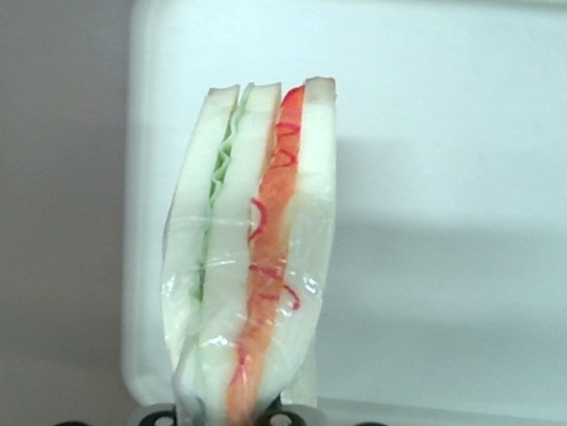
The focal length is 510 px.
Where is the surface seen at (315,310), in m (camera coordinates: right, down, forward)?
(0.008, 0.026, 0.135)

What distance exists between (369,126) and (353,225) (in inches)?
2.28

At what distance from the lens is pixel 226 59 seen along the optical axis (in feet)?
0.949

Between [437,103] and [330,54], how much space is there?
6.6 centimetres

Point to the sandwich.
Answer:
[253,264]

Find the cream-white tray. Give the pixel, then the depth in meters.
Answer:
[509,186], 0.294 meters

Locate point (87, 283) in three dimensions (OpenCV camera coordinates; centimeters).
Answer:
(-12.3, 4.4, 31.6)

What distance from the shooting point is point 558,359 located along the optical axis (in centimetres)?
31.1

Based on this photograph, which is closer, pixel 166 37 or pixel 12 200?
pixel 166 37

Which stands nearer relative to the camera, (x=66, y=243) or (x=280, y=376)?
(x=280, y=376)

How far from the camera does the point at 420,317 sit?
31.0cm

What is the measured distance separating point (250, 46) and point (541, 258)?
0.209 meters

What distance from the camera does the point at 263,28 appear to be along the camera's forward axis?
286mm

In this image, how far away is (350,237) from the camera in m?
0.303

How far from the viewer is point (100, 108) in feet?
0.977

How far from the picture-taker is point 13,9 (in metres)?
0.290

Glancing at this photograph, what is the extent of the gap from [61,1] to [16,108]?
67 millimetres

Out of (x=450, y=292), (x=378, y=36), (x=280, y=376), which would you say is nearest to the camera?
(x=280, y=376)

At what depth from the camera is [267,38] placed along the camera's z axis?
0.940 ft
